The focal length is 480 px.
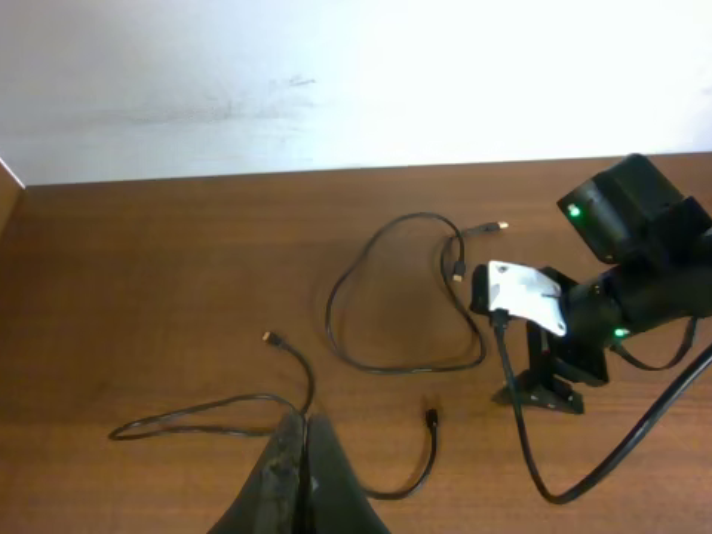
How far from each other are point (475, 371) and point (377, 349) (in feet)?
0.409

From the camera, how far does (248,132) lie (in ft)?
2.454

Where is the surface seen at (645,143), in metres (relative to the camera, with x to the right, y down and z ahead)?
(0.465, -0.200, 0.813)

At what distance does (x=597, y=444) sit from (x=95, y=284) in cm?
69.8

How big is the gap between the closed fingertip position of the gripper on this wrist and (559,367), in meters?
0.377

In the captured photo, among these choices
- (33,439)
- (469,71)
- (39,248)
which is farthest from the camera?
(39,248)

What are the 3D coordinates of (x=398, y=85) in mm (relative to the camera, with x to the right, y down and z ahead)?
(59, -260, 696)

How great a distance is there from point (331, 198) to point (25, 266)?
0.496 meters

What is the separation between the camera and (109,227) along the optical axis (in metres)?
0.753

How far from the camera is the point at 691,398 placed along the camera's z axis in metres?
0.600

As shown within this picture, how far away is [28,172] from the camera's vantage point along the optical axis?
30.95 inches

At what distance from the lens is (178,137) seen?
0.744 meters

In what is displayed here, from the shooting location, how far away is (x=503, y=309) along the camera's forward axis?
415 millimetres

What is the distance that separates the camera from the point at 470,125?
76.2 centimetres

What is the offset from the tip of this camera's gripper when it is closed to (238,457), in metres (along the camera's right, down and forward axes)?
(-0.130, 0.190, 0.460)

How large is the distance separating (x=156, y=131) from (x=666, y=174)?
0.816m

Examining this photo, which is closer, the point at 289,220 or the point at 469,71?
the point at 469,71

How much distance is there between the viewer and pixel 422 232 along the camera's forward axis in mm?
745

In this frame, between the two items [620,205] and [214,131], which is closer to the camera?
[620,205]

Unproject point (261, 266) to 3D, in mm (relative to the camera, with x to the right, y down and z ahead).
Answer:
(-141, -1, 711)

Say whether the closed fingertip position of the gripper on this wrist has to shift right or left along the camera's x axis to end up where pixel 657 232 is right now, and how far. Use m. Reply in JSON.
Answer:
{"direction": "right", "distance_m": 0.219}

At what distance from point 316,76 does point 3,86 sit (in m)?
0.454

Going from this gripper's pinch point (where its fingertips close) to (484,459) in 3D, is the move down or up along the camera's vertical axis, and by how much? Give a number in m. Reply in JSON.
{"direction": "down", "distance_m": 0.184}

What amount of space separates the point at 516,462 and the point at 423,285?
251 mm

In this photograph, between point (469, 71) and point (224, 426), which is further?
point (469, 71)

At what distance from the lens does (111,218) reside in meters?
0.764

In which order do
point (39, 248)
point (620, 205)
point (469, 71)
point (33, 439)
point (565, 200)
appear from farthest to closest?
point (39, 248), point (469, 71), point (33, 439), point (565, 200), point (620, 205)
